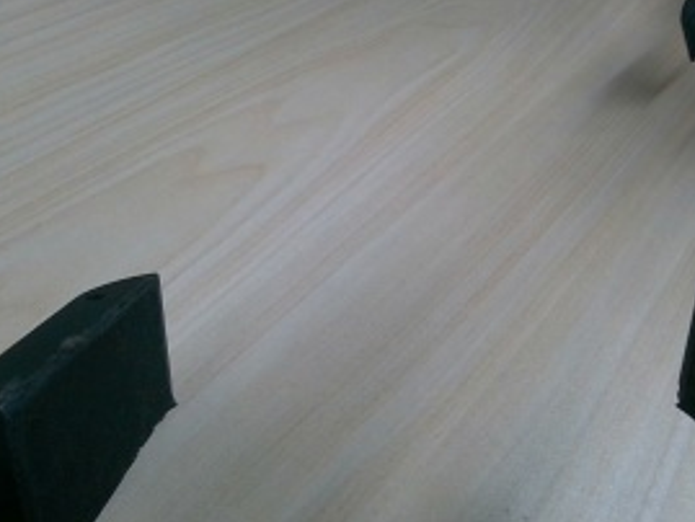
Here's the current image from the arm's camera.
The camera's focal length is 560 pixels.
**Question:** Find the distance between point (337, 164) and the camera.
**Answer:** 201mm

**Question:** how far apart point (337, 164) and point (179, 179)
**Answer:** 54mm

**Question:** Estimate depth: point (24, 251).
**Answer:** 170mm

**Question:** Let me know the depth of point (179, 179).
**Answer:** 191mm

**Question:** Quick one: point (541, 518) nearer the lens than point (383, 262)? (yes/no)
**Answer:** yes

